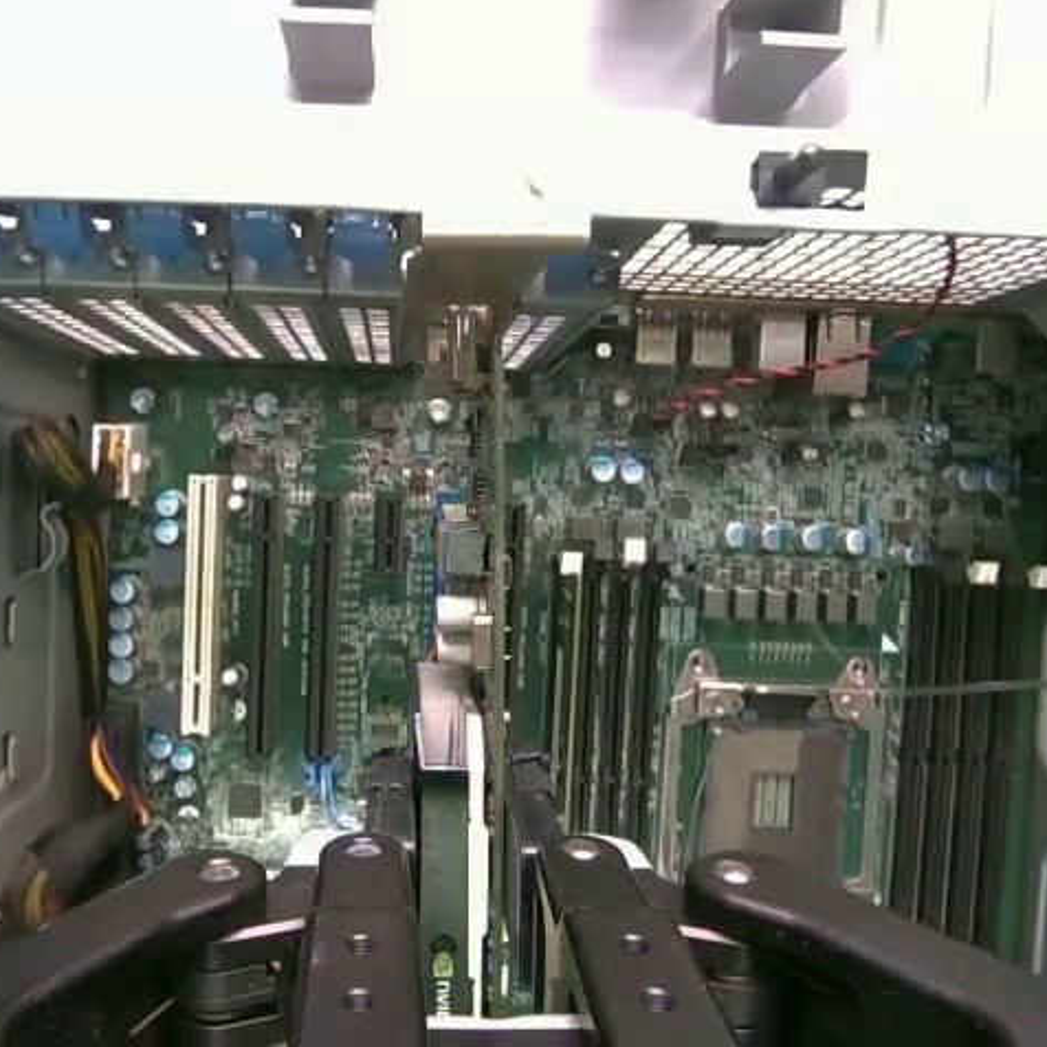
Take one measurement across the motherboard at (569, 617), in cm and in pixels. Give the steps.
Actual size ≈ 30.9 cm
Edges: (110, 604), (1016, 631)
Apparent size = √((1016 − 110)² + (631 − 604)²) = 906 px
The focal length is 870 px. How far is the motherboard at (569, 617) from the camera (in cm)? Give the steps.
Distance = focal length × actual size / apparent size = 870 × 30.9 / 906 = 29.7 cm
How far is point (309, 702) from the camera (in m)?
0.29
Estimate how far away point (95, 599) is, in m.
0.28
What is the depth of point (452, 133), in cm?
14.2
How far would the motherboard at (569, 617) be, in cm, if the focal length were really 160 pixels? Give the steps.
Distance = focal length × actual size / apparent size = 160 × 30.9 / 906 = 5.5 cm
